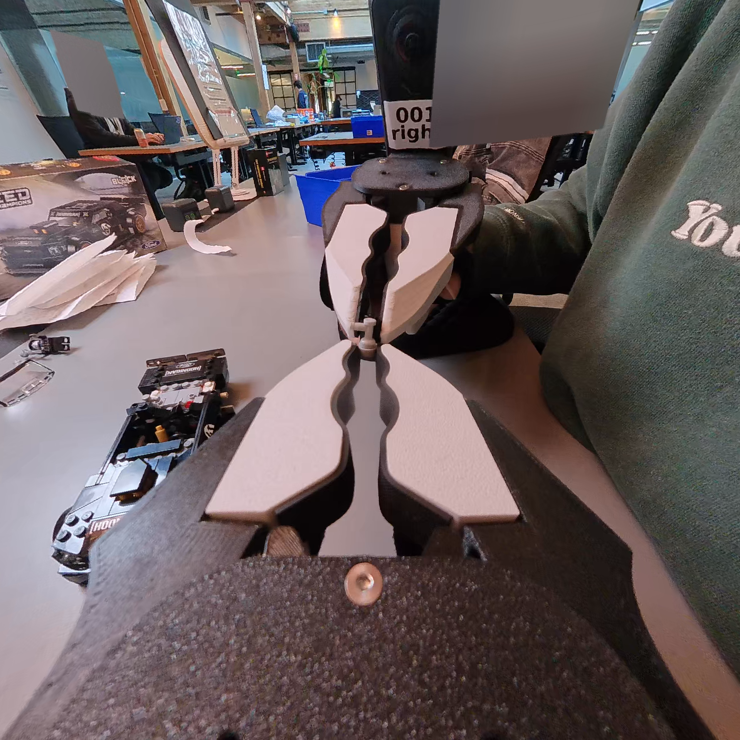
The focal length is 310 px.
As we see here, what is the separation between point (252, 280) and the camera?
47.0cm

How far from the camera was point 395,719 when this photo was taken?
0.122 feet

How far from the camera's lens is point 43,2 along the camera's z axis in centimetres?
398.0

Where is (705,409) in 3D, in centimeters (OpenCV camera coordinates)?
(15.0, 1.8, 13.9)

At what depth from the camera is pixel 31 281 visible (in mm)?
460

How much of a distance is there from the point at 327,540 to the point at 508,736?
0.510ft

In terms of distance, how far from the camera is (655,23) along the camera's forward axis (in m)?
3.22

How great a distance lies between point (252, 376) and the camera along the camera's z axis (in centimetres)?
29.2

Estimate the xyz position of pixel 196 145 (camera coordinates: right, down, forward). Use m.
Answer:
(-1.556, -2.013, 2.789)

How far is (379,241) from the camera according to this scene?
168 millimetres

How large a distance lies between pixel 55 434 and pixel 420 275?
0.31m

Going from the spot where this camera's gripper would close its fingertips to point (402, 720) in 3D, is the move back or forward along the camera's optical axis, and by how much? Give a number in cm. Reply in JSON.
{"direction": "back", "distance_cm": 10.6}

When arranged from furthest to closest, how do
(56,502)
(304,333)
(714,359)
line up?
1. (304,333)
2. (56,502)
3. (714,359)

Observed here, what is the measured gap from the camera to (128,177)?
0.50 metres

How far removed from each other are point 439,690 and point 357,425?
0.667 feet

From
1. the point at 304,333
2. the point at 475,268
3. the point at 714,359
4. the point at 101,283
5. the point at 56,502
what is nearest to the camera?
the point at 714,359

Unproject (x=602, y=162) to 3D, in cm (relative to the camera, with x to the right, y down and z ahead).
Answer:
(17.6, -15.6, 23.4)

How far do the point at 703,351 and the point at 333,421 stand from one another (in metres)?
0.17

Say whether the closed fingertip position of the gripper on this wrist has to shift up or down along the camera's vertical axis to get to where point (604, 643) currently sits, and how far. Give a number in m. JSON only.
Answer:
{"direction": "down", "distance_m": 0.048}

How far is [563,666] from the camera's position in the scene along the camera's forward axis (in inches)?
1.63

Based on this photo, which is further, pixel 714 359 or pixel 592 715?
pixel 714 359

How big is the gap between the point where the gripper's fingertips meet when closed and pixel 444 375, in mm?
157

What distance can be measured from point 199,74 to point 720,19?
121.2 centimetres

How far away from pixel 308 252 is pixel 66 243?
364 millimetres

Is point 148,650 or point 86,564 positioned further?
point 86,564

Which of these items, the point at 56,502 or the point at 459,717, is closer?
the point at 459,717

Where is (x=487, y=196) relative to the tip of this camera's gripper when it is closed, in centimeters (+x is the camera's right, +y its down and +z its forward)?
(33.3, -48.0, 73.4)
